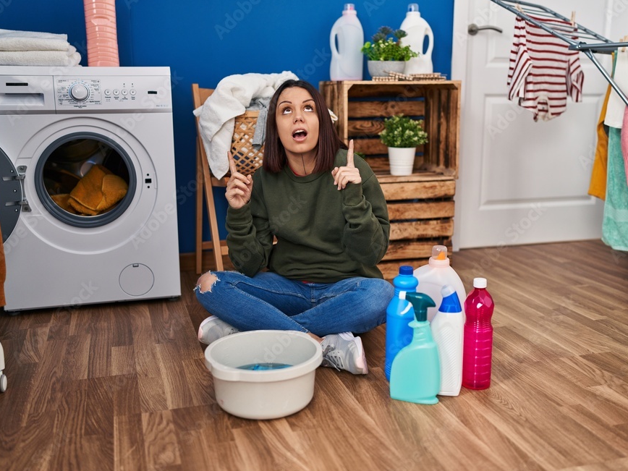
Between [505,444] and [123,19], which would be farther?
[123,19]

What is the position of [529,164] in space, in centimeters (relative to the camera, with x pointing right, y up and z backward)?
(105, 35, -320)

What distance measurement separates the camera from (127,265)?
7.53ft

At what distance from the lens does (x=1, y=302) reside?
1.45 meters

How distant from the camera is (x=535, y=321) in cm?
210

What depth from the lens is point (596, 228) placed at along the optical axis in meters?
3.35

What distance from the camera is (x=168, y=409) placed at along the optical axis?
1.50 metres

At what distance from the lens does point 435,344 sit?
1469 millimetres

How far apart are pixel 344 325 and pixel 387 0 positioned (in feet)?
5.68

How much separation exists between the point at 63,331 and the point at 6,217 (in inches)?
16.0

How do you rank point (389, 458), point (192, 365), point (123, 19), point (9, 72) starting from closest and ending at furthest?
point (389, 458)
point (192, 365)
point (9, 72)
point (123, 19)

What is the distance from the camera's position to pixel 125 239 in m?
2.27

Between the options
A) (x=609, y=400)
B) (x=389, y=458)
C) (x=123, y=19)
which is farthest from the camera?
(x=123, y=19)

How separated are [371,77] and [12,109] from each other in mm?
1435

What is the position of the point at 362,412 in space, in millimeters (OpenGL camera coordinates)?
(109, -393, -1465)

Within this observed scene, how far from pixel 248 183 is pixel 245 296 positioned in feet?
0.98

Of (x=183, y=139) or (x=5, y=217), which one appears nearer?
(x=5, y=217)

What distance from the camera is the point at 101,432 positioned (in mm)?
1396

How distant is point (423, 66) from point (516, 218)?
0.96 metres

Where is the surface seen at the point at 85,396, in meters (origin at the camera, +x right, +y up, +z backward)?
(-0.54, -0.38, -1.58)

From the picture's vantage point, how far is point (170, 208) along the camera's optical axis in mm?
2301

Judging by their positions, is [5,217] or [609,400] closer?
[609,400]

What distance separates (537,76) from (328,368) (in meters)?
1.59
